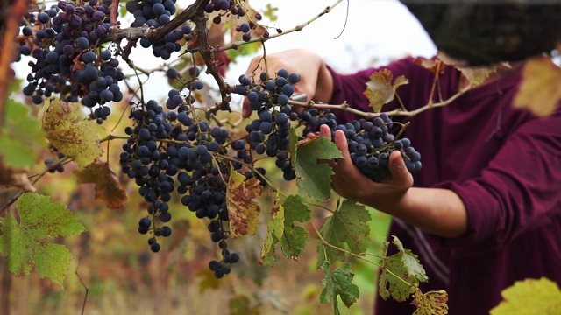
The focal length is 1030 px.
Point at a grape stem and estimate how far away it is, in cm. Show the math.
Pixel: (379, 114)
Endpoints: (290, 103), (471, 87)
Size in the image = √((471 − 290)² + (103 − 87)²) = 182 px
Actual size ≈ 21.4 cm
Depth = focal length × actual size / size in the image = 1030 × 21.4 / 182 = 121.1 cm
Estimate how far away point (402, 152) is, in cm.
123.4
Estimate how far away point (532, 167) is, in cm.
152.7
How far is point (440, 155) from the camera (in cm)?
172.7
